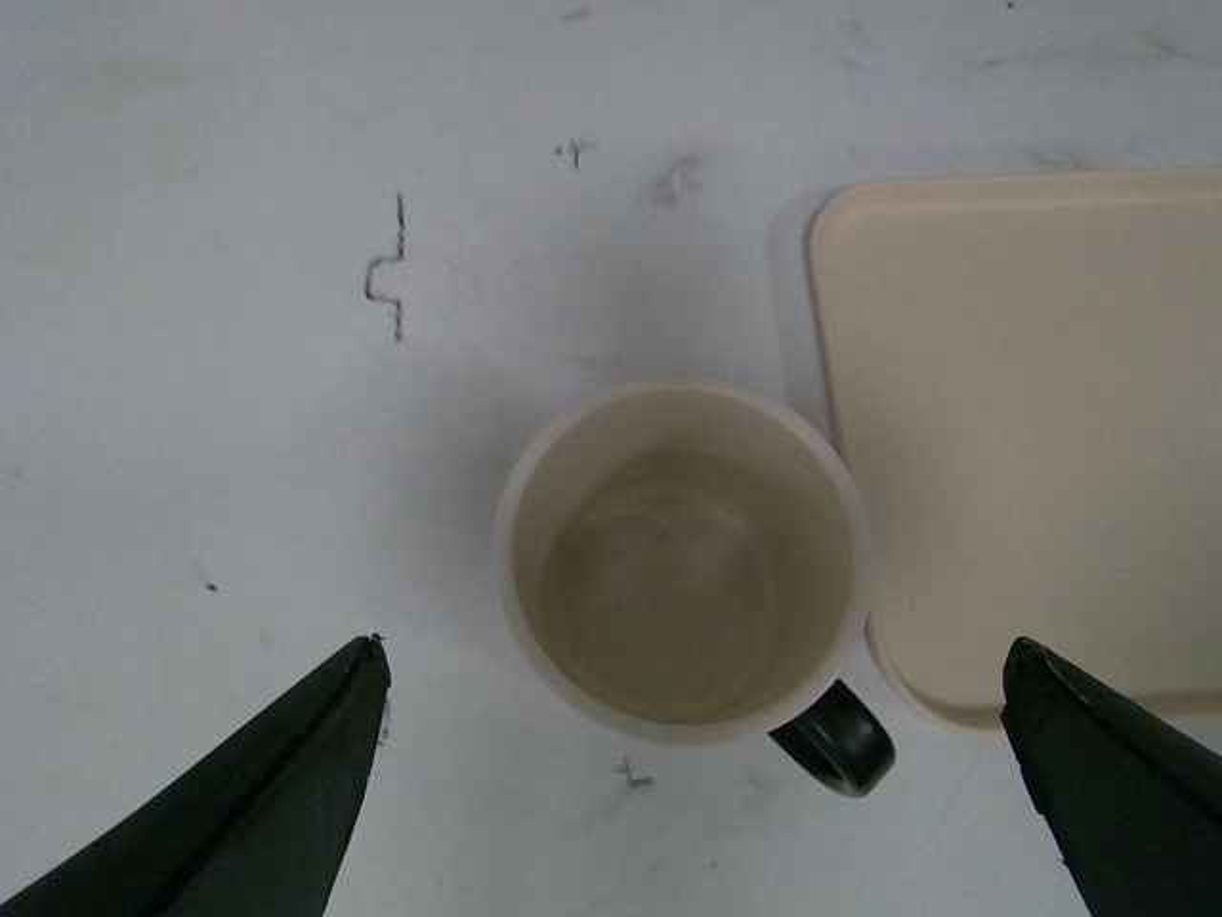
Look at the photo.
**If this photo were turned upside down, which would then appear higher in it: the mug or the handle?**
The handle.

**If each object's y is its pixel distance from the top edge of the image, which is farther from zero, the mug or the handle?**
The handle.

